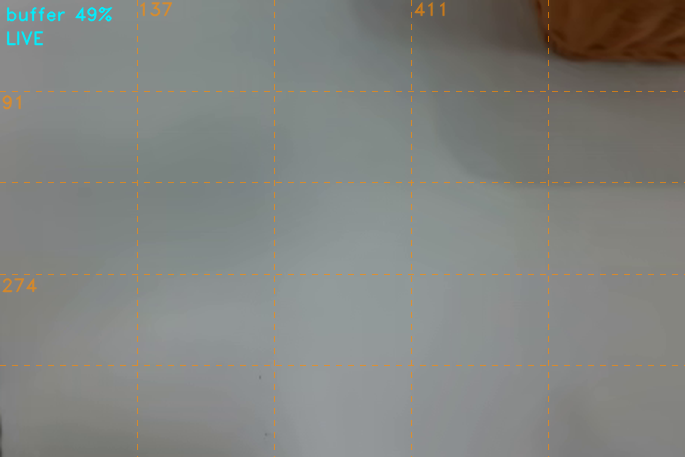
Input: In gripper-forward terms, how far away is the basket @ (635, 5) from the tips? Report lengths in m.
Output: 0.281 m
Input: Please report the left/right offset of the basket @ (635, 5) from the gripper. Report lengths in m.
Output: 0.155 m right
